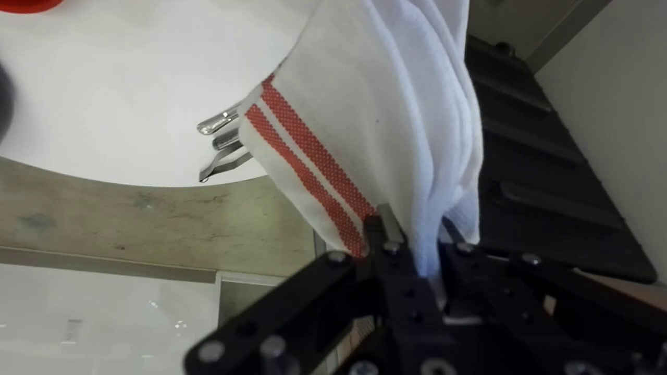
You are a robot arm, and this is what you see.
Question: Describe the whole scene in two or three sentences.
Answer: A black gripper holds a white cloth with red stripes above a work area. Shiny metal utensils stick out from under the cloth on a white surface with a curved edge, and part of a red object shows in the top left corner. A dark ridged panel is visible on the right.

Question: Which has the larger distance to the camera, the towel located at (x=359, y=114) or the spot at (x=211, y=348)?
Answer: The towel located at (x=359, y=114).

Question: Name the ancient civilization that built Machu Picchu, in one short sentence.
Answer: The Inca built Machu Picchu.

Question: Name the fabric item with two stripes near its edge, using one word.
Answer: Towel

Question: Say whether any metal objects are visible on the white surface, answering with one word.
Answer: Yes

